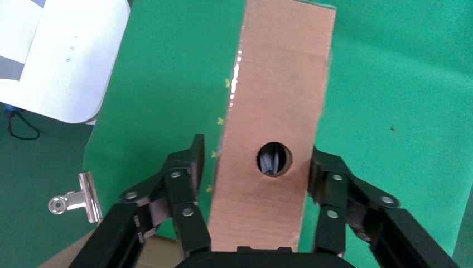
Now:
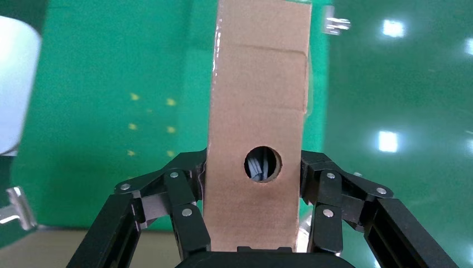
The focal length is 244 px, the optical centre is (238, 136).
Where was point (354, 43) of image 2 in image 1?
out of view
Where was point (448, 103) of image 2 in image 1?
out of view
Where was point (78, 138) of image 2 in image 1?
[155, 121]
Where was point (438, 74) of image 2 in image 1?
out of view
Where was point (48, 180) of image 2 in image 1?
[117, 166]
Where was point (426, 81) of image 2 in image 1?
out of view
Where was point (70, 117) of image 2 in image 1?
[149, 95]
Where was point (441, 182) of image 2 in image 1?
out of view
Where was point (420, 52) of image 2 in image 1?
out of view
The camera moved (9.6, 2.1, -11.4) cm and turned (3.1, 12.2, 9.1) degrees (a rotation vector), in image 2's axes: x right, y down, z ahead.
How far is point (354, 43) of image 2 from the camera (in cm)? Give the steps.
In image 1: out of view, so can't triangulate
Estimated depth ≈ 58.1 cm
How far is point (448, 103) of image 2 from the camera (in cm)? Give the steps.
In image 1: out of view, so can't triangulate
Estimated depth ≈ 59.9 cm
